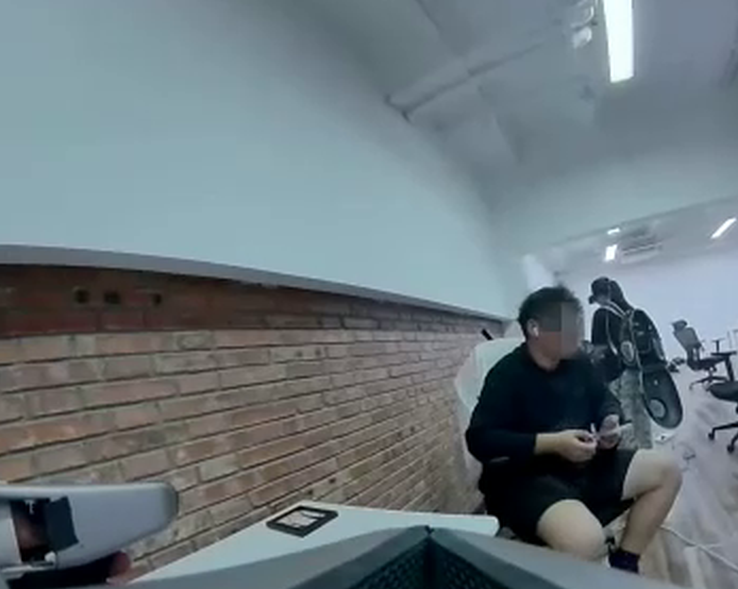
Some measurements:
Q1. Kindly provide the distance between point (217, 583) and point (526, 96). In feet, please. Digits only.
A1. 10.6

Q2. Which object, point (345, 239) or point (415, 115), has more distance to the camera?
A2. point (415, 115)

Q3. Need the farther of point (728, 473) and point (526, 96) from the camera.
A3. point (526, 96)

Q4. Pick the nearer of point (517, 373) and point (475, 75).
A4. point (517, 373)

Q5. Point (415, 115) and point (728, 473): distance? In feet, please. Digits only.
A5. 10.7

